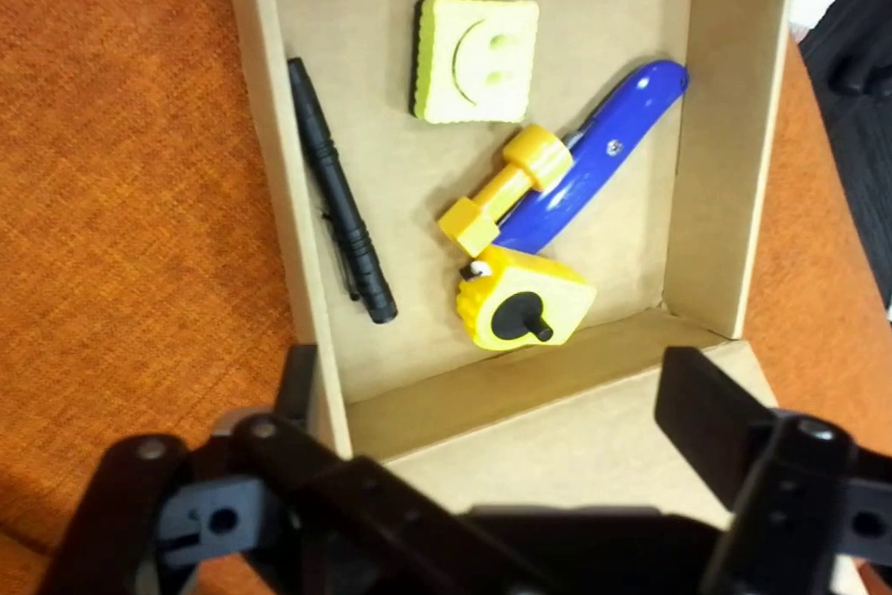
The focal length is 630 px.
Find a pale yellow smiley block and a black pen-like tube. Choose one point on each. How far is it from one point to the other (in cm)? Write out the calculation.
Pale yellow smiley block: at (475, 58), depth ≈ 27.3 cm
Black pen-like tube: at (340, 194), depth ≈ 28.4 cm
Gap across the image ≈ 8.2 cm
Depth gap = 28.4 − 27.3 = 1.1 cm
Total distance = √(gap across the image² + depth gap²) = √(8.2² + 1.1²) = 8.3 cm
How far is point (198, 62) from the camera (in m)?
0.264
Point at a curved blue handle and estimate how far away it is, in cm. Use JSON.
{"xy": [590, 165], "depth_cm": 32.2}
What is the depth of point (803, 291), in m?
0.471
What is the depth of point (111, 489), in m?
0.097
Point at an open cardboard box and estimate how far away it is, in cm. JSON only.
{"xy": [719, 153], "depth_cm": 34.0}
